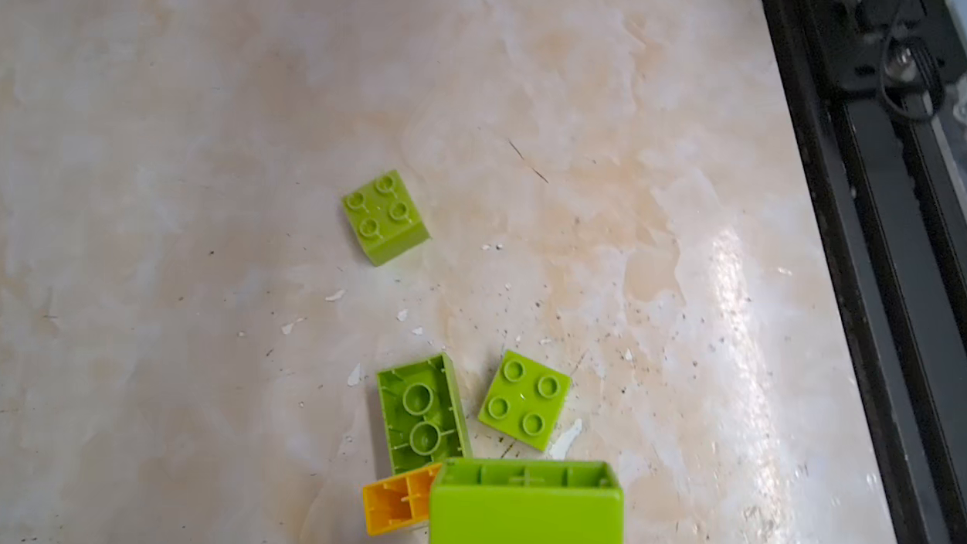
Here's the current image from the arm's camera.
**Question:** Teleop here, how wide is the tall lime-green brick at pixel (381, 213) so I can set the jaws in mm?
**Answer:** 32

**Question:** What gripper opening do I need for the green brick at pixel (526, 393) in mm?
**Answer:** 32

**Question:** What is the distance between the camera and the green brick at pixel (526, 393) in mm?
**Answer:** 224

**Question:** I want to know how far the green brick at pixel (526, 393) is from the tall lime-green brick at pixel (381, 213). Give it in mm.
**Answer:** 109

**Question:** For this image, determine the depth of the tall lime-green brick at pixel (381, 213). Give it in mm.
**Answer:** 254

